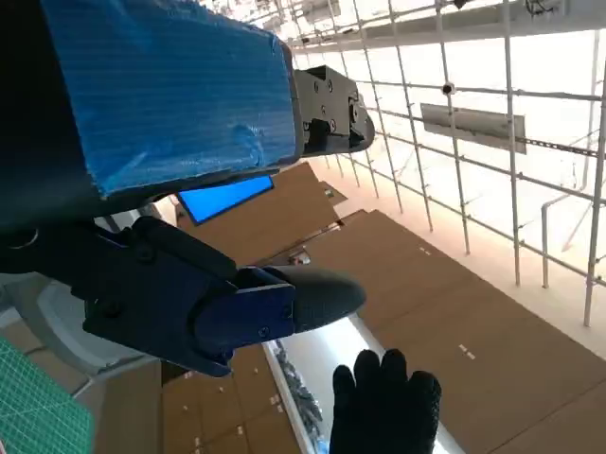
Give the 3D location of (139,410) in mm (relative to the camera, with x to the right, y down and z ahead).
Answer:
(-953, 1069, 2162)

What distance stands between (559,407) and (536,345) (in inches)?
14.43

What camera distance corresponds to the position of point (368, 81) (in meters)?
4.109

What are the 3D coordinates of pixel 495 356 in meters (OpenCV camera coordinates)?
(1.081, 0.709, 2.055)

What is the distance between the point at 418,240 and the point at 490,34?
1624 mm

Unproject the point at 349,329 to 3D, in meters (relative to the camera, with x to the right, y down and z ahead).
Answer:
(0.395, 0.829, 3.065)

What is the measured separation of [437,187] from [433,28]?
4.893 feet

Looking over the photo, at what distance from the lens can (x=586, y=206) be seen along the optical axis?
2.445 metres

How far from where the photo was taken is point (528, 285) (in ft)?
9.639

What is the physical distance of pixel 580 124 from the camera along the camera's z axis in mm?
2231

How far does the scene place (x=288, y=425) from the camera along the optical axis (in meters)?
2.088

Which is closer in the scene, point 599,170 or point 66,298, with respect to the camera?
point 66,298

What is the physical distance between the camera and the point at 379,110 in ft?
13.527

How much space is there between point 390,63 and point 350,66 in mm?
844

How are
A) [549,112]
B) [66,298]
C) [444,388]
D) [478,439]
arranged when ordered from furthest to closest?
[549,112], [444,388], [478,439], [66,298]

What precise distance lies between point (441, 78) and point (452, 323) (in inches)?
78.86

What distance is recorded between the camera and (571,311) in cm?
260.7

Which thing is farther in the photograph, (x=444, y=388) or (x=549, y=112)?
(x=549, y=112)

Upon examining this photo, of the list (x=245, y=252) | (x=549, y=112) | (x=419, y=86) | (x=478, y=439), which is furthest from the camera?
(x=245, y=252)

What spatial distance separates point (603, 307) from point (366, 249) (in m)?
1.765

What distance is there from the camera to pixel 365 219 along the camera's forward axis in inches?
152.26

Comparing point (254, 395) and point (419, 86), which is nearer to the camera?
point (254, 395)

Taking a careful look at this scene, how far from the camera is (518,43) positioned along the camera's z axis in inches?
92.59
